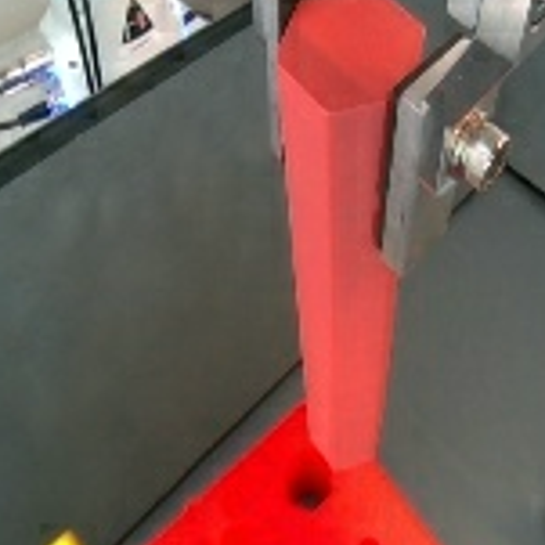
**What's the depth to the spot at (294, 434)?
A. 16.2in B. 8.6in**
A

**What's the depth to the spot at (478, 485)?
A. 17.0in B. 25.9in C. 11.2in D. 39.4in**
A

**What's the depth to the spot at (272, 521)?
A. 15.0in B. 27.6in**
A

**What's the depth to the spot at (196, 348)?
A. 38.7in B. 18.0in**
B

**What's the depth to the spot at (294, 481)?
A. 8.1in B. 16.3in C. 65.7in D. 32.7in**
B

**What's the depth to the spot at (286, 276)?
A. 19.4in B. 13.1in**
A

